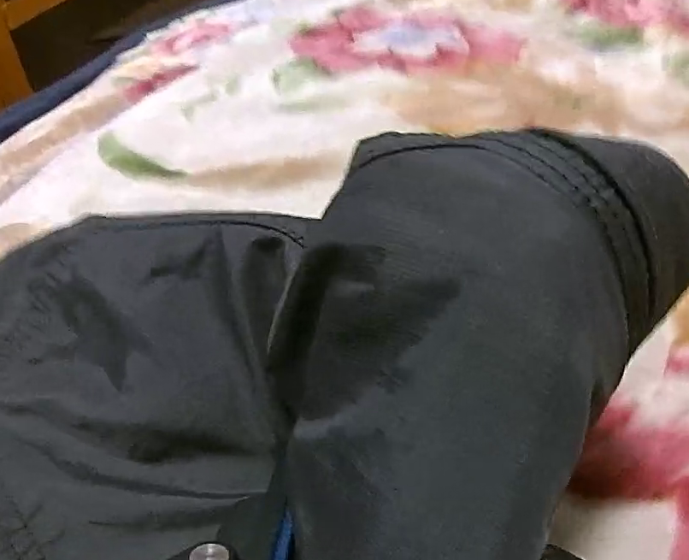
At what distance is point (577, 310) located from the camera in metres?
0.09

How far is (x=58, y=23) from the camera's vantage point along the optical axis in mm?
1131

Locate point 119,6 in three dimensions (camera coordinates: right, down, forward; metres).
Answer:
(-0.620, -0.757, 1.266)

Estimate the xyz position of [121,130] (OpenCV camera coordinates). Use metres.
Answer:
(-0.198, -0.135, 0.444)

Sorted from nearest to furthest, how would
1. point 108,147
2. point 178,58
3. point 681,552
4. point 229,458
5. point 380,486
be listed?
point 380,486 → point 681,552 → point 229,458 → point 108,147 → point 178,58

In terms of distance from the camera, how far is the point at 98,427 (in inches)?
7.24

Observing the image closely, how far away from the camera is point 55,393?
200 mm

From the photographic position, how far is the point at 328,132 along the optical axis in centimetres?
38.3

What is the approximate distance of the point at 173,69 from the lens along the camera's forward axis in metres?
0.55

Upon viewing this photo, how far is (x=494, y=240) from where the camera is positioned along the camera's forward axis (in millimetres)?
94

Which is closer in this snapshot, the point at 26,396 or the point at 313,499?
the point at 313,499

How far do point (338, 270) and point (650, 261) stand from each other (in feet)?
0.23

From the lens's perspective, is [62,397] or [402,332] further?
[62,397]

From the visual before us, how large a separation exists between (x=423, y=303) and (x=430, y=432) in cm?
2.2

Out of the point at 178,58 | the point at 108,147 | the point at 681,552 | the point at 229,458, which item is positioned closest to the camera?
the point at 681,552

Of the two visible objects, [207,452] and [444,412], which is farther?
[207,452]

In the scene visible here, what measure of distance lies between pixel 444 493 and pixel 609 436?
0.11 m

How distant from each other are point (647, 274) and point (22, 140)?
1.889 ft

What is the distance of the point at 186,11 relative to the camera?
803 millimetres

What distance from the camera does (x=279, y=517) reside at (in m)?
0.09

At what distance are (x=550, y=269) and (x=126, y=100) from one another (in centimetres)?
52.0

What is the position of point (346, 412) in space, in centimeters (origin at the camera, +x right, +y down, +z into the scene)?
(0.0, 2.2, 9.1)
